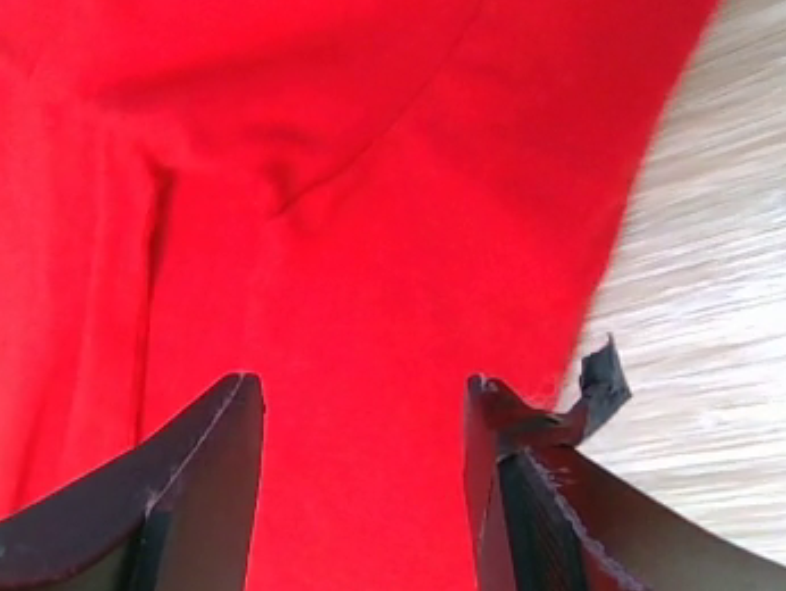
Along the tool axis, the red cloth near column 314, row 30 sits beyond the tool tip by 122 mm.
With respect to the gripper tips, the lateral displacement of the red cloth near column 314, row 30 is 14 mm left.
